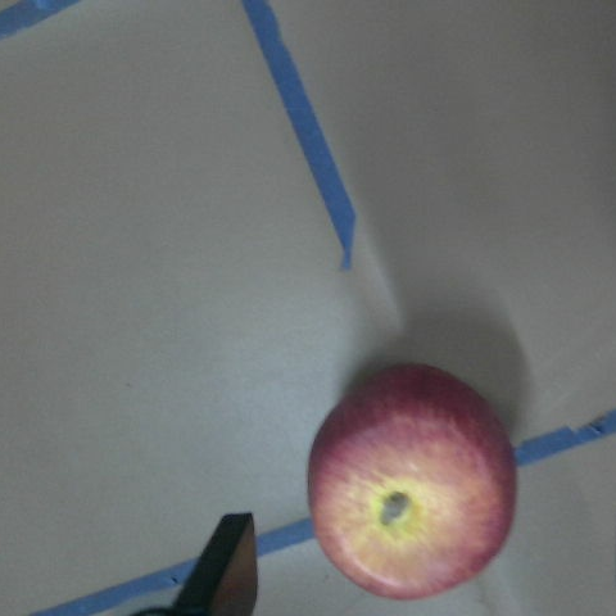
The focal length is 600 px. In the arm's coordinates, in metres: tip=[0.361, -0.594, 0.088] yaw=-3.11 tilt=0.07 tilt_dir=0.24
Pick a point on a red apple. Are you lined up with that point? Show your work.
Red apple: pixel (413, 481)
Going straight down, the gripper lands at: (432, 480)
Error right in the picture ≈ -0.006 m
Error up in the picture ≈ -0.001 m
Picture right, in the arm's axes = (cos(yaw), sin(yaw)) = (cos(-3.11), sin(-3.11)) = (-1.000, -0.032)
Picture up, in the arm's axes = (-sin(yaw), cos(yaw)) = (0.032, -1.000)
Move = error right × picture right + error up × picture up = -0.006 × (-1.000, -0.032) + (-0.001) × (0.032, -1.000) = (0.006, 0.001) m
New position = tip + move = (0.361, -0.594) + (0.006, 0.001) = (0.367, -0.593) m
Distance to move = √(0.006² + 0.001²) = 0.006 m
Lined up (within 0.02 m)? 0.006 < 0.02, so yes
